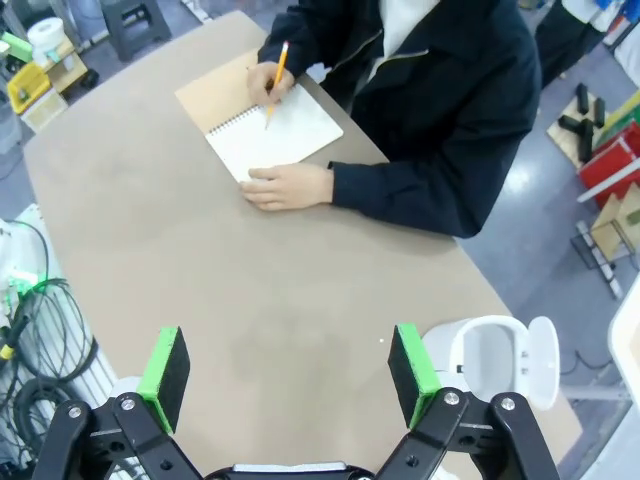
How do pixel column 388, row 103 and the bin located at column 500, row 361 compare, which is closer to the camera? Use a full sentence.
In the depth comparison of pixel column 388, row 103 and the bin located at column 500, row 361, the closer one is the bin located at column 500, row 361.

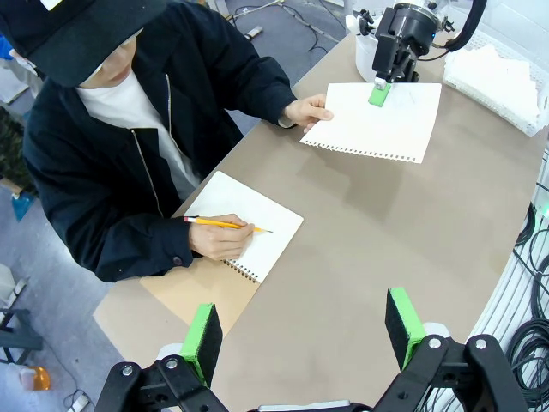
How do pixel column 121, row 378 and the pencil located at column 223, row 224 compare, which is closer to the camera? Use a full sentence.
In the depth comparison of pixel column 121, row 378 and the pencil located at column 223, row 224, the closer one is pixel column 121, row 378.

